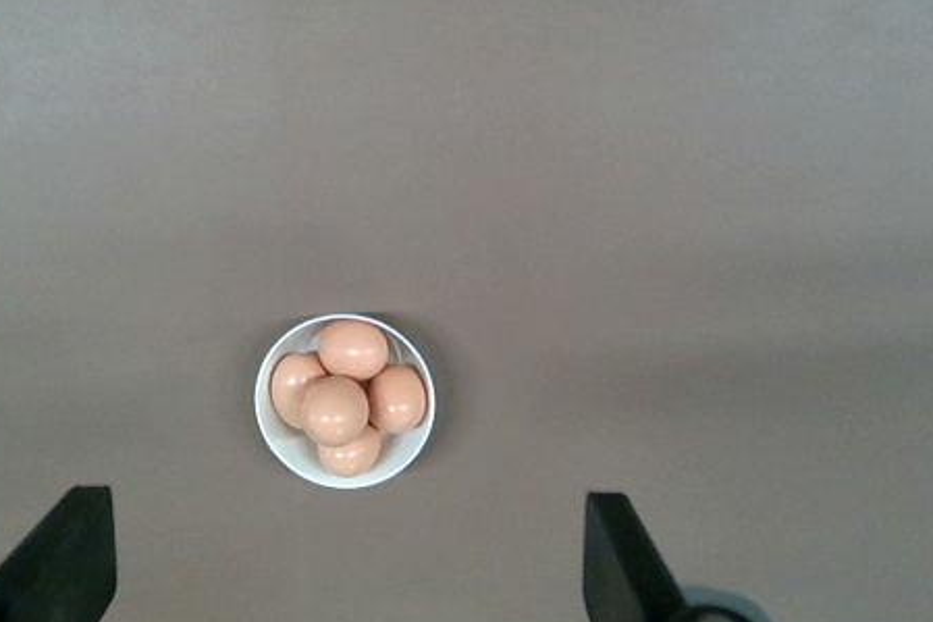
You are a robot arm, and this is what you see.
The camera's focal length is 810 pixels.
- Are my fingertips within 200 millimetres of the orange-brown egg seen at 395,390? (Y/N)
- N
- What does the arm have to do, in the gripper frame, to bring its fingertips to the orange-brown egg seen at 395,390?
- 6 millimetres right, 93 millimetres down, 345 millimetres forward
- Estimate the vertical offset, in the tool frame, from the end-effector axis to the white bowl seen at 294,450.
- 141 millimetres down
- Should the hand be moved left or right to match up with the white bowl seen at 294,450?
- left
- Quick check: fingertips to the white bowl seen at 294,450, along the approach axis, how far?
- about 363 millimetres
